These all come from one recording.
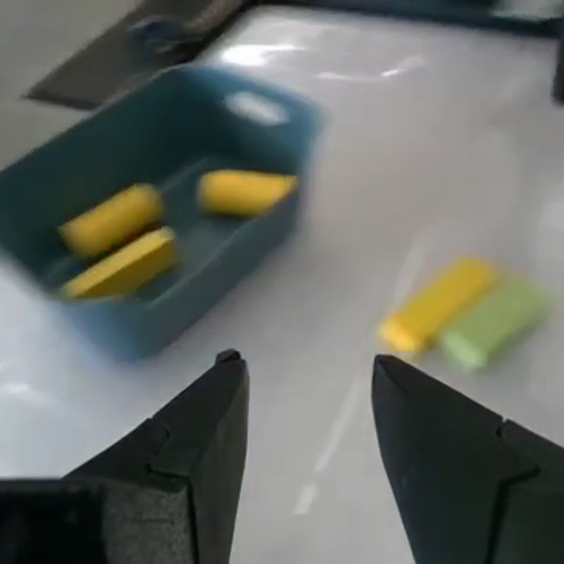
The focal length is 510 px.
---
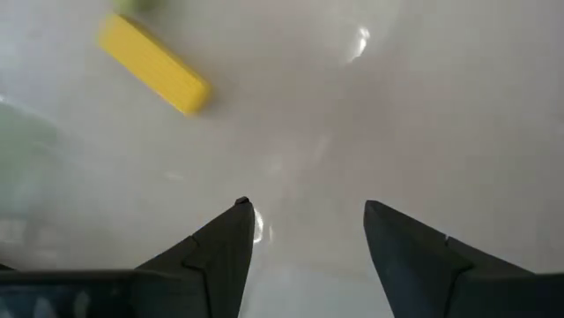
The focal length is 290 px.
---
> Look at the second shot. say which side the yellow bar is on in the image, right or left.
left
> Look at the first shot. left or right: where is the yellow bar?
right
